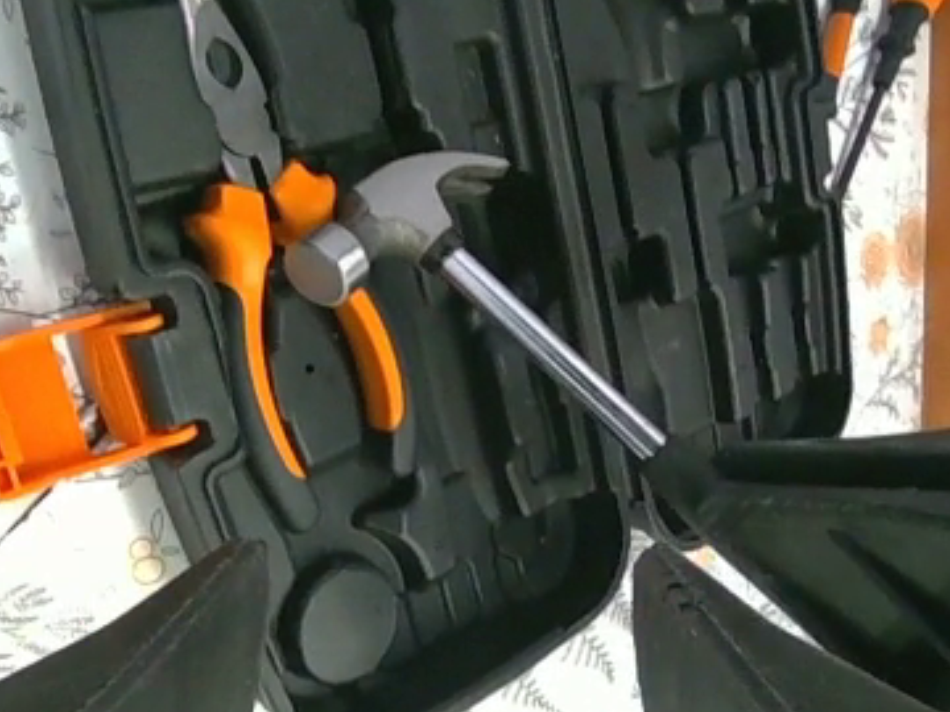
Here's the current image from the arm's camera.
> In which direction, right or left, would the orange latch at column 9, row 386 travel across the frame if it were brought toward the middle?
right
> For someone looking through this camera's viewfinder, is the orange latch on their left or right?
left
